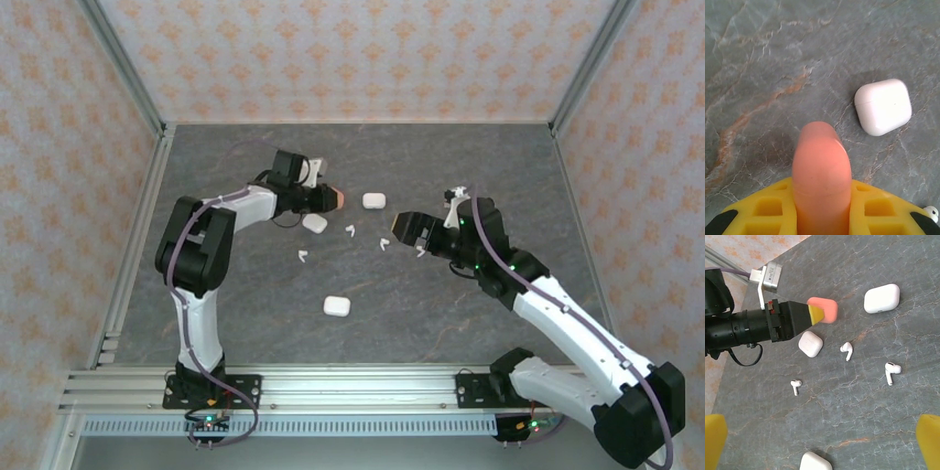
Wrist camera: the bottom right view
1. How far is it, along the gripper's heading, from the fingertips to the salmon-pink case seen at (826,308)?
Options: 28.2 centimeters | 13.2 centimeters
28.2 centimeters
